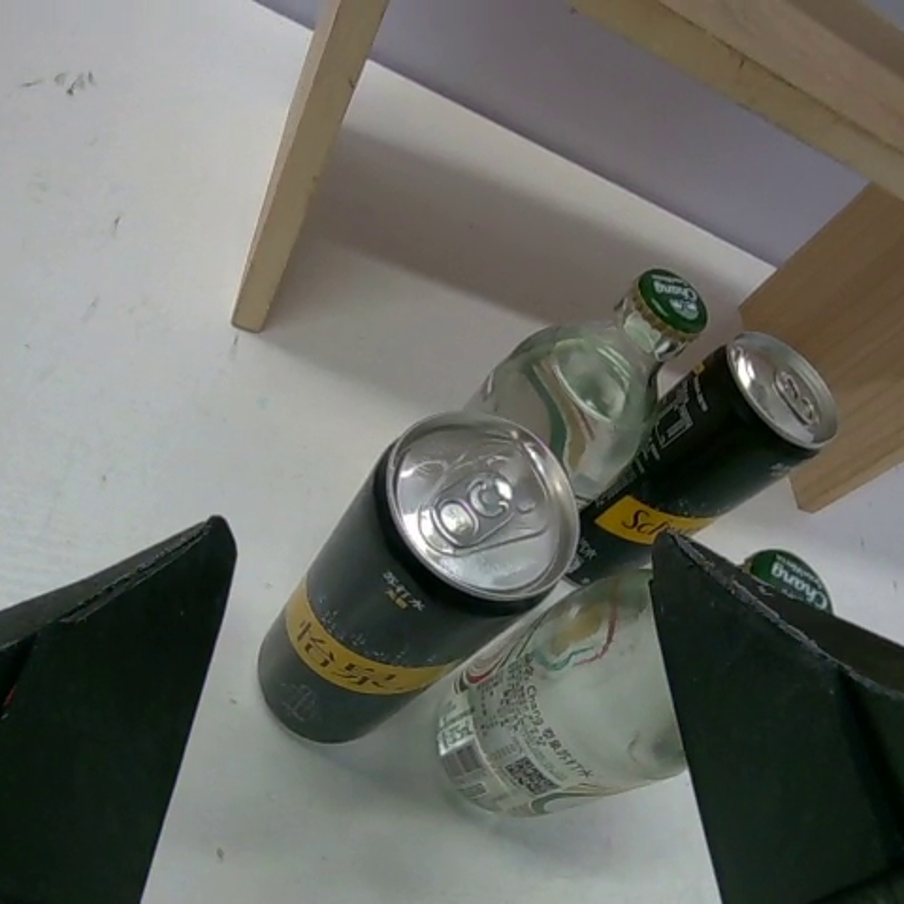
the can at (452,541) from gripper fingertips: 1 inch
